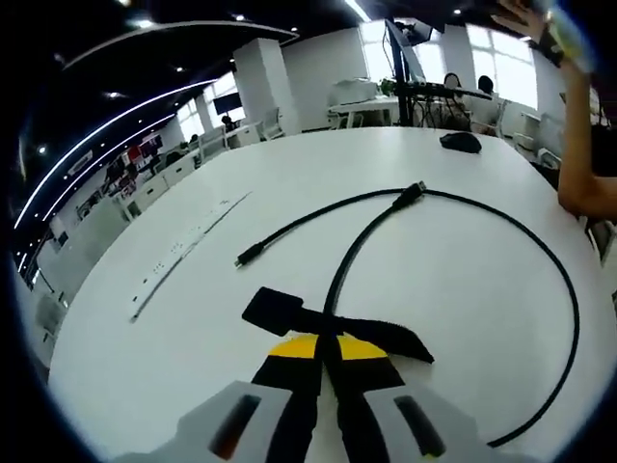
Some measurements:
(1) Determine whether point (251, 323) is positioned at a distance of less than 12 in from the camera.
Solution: Yes.
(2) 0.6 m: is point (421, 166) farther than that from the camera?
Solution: No.
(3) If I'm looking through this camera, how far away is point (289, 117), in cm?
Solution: 362.4 cm.
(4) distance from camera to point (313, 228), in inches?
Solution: 8.9 in.
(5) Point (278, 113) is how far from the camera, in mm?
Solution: 2906 mm.
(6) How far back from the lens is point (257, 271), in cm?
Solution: 19.1 cm.
